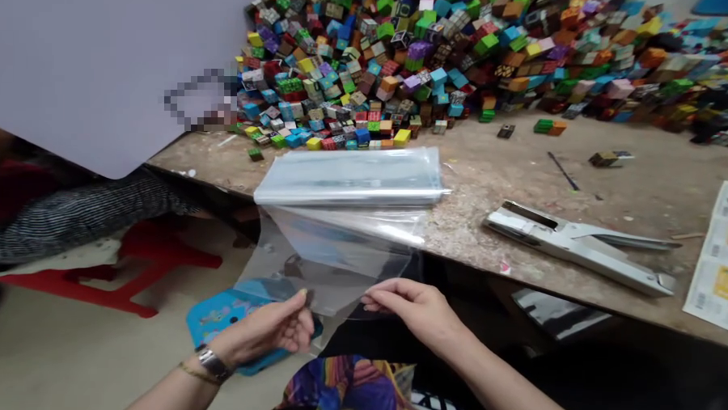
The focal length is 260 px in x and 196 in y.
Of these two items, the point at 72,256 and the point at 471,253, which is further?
the point at 72,256

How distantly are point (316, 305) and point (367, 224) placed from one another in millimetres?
158

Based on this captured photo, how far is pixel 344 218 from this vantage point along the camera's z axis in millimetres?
357

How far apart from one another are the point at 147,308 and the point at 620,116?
162.4 centimetres

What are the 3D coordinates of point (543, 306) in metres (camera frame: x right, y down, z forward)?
(0.540, 0.406, 0.764)

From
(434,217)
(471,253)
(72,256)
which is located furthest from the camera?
(72,256)

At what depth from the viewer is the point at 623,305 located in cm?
26.3

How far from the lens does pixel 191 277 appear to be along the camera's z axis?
108.9cm

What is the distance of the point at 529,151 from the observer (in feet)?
1.446

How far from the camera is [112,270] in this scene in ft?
3.902

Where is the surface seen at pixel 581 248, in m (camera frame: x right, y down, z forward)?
(0.236, 0.063, 0.282)

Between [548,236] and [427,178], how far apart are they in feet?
0.585

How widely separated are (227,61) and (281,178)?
562 millimetres

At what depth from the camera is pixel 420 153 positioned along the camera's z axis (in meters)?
0.420

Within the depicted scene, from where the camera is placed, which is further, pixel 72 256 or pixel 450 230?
pixel 72 256

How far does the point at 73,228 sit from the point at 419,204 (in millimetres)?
835

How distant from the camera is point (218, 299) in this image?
724mm

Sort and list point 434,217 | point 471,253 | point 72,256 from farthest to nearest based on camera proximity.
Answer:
point 72,256 → point 434,217 → point 471,253

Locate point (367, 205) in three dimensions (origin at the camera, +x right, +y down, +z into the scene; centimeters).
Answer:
(0.5, 0.2, 37.0)

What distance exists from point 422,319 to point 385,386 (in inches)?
3.21

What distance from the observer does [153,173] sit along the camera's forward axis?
65.1cm

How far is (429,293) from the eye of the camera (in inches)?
10.97
